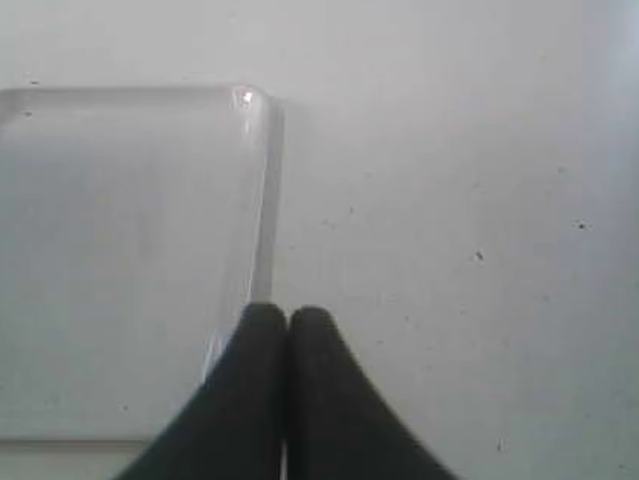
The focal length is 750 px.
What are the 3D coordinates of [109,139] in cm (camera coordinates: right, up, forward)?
(-12.9, 6.1, 45.3)

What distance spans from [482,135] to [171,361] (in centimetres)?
23.3

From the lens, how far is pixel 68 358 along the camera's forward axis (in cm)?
32.5

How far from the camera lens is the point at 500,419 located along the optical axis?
0.30 metres

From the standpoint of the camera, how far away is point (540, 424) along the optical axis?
0.29m

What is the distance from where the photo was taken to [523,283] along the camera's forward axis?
0.35 meters

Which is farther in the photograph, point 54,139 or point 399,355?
point 54,139

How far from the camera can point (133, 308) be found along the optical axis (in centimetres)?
34.6

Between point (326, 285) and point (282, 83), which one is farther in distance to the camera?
point (282, 83)

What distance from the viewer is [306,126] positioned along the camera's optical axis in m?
0.47

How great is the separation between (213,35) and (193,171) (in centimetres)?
18.3

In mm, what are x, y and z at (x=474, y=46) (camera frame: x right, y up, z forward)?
(112, 139, 538)

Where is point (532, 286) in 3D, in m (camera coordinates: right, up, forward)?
(0.096, -0.020, 0.351)

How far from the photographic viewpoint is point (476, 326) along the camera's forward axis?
13.14 inches

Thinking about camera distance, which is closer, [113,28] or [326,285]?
[326,285]

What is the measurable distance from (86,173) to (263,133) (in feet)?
0.35

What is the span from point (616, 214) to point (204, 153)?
226 millimetres

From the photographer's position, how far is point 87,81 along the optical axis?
51.3 centimetres

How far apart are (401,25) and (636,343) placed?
1.079 ft

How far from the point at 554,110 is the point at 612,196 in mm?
87

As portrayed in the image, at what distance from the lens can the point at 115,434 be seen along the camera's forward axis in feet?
0.97
